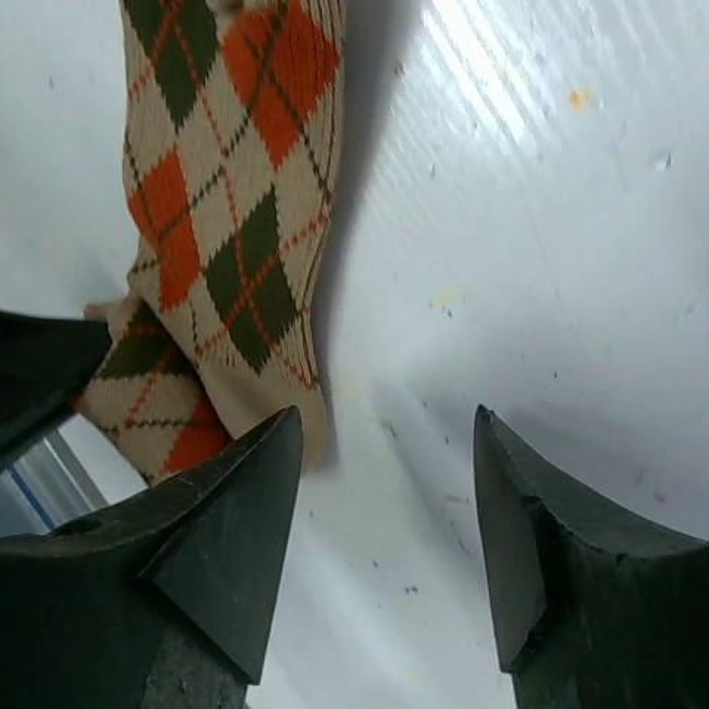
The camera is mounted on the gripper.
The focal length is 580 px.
(1) The partly argyle sock at [235, 92] is how far from the camera?
Solution: 0.15 m
(2) Q: lateral offset of the partly argyle sock at [235, 92] from the end effector's fingertips.
Solution: 0.04 m left
